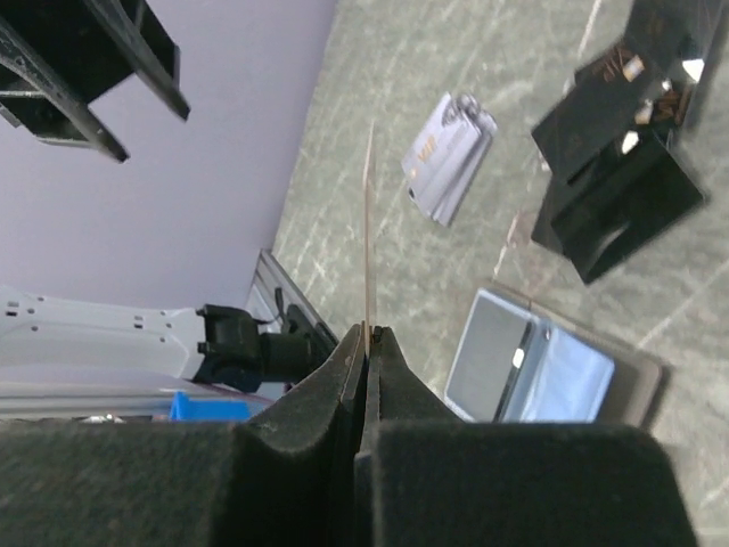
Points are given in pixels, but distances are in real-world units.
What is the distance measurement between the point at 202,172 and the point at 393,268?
1.387 feet

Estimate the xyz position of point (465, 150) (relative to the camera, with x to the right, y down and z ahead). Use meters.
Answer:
(0.085, -0.103, 0.411)

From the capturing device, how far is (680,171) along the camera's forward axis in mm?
257

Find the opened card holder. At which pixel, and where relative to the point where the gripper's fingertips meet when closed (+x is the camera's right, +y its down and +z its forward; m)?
(554,370), offset (0.118, 0.044, 0.157)

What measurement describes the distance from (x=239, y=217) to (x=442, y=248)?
1.601 feet

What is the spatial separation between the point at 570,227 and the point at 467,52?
8.54 inches

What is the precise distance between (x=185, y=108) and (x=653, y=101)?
252 millimetres

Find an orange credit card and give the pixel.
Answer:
(368,228)

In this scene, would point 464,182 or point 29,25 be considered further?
point 464,182

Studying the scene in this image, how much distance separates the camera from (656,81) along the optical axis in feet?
0.898

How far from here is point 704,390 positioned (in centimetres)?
23.9

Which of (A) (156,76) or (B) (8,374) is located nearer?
(A) (156,76)

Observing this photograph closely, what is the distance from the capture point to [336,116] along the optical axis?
2.242ft

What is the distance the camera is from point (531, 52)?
1.230ft

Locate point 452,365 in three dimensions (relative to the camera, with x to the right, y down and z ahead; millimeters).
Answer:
(69, 71, 382)

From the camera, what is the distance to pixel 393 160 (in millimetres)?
535

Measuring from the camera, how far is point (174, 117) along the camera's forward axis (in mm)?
736

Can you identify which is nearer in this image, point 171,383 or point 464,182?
point 464,182

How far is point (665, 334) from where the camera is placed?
0.259 m
